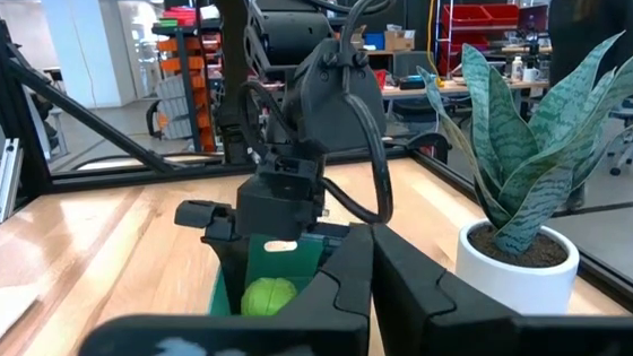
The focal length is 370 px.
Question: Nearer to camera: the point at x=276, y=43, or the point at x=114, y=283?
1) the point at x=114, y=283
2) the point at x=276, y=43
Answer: 2

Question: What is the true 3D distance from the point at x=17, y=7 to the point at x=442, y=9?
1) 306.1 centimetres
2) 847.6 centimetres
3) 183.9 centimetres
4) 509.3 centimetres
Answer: 4

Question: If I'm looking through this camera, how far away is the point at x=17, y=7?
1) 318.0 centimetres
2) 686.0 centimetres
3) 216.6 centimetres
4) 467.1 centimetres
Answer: 4

